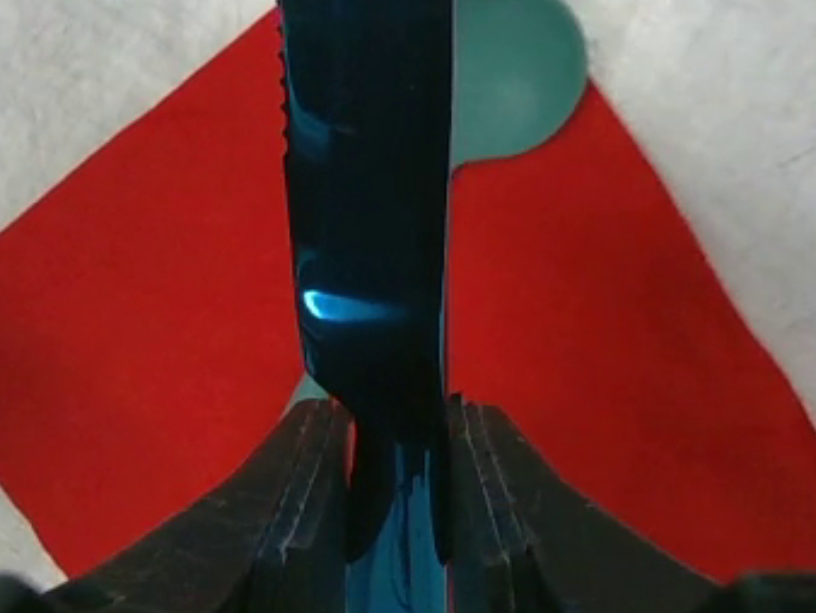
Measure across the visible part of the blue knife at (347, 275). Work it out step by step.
Actual size ≈ 1.8 cm
Endpoints: (295, 275), (443, 275)
Apparent size = 443 − 295 = 148 px
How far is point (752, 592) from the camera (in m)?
0.033
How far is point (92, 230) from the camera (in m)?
0.259
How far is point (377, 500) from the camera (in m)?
0.134
